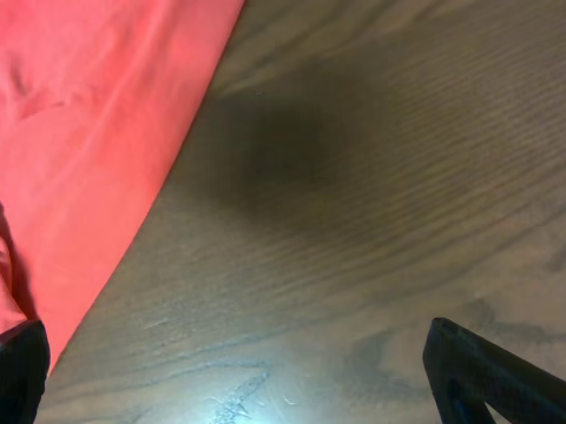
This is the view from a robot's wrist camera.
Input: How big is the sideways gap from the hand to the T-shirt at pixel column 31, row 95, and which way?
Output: left 0.153 metres
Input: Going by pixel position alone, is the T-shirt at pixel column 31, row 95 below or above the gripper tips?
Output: above
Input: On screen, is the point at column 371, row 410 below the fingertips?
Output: yes
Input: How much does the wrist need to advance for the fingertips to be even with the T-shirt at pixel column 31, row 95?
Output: approx. 0.222 metres
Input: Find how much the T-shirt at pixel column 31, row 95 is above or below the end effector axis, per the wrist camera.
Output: up 0.031 metres
